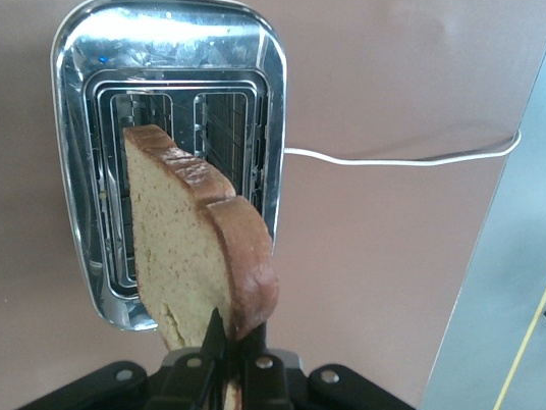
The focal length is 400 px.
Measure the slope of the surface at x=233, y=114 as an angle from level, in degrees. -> 82
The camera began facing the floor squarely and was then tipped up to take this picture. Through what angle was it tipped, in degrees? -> 35
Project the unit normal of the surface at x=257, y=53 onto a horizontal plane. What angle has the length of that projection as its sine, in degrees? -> 1
